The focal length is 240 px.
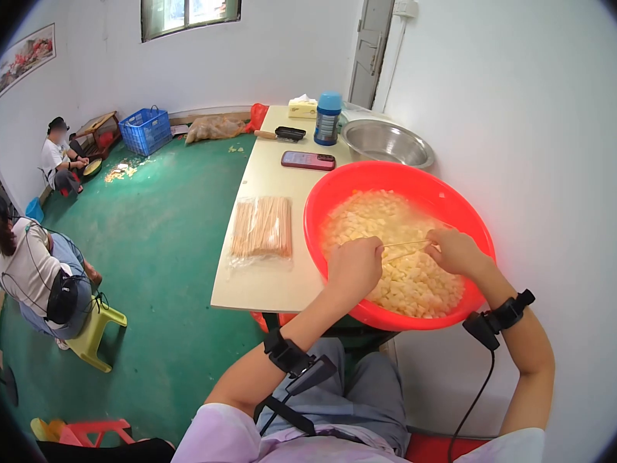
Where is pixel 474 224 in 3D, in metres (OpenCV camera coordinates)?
(0.381, -0.015, 0.446)

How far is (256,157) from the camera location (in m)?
0.730

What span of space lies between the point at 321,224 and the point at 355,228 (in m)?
0.069

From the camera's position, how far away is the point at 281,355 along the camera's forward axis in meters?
0.253

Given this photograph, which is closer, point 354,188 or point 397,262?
point 397,262

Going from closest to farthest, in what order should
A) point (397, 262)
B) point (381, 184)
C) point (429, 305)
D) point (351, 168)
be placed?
point (429, 305), point (397, 262), point (351, 168), point (381, 184)

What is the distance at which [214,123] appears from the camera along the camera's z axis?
85.40 inches

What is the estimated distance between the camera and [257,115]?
2230 mm

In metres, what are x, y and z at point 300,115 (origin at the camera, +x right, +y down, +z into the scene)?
(-0.040, -0.511, 0.961)

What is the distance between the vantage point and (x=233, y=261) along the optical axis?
0.470m

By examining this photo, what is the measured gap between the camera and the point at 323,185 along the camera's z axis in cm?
45.6

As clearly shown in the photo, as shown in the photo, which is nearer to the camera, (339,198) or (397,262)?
(397,262)

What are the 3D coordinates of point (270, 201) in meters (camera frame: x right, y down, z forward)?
(-0.093, -0.072, 0.573)

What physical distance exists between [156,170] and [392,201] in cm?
226.7

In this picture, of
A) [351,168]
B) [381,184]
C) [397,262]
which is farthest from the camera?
[381,184]

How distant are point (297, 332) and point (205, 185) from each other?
1.843 m

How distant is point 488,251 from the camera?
0.388m

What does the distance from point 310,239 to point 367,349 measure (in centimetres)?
83.0

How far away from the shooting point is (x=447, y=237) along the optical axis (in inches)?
12.13

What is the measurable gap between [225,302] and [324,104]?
0.672 m

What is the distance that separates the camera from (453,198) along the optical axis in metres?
0.493

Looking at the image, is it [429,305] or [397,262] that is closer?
[429,305]

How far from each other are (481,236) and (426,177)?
0.201 meters
